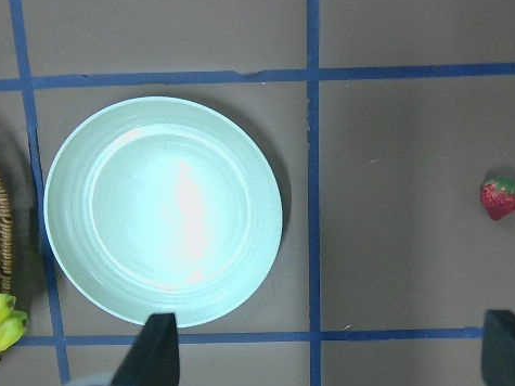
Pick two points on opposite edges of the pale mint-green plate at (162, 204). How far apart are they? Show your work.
Real size ≈ 19.5 cm
Edges: (45, 202), (281, 220)
Apparent size = √((281 − 45)² + (220 − 202)²) = 237 px
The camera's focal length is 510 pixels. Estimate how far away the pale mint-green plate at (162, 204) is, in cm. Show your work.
Distance = focal length × real size ÷ apparent size = 510 × 19.5 ÷ 237 = 42.0 cm
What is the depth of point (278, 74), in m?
0.42
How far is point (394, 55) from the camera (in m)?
0.41
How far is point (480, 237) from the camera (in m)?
0.45
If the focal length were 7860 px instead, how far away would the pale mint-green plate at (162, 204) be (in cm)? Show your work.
Distance = focal length × real size ÷ apparent size = 7860 × 19.5 ÷ 237 = 646.7 cm
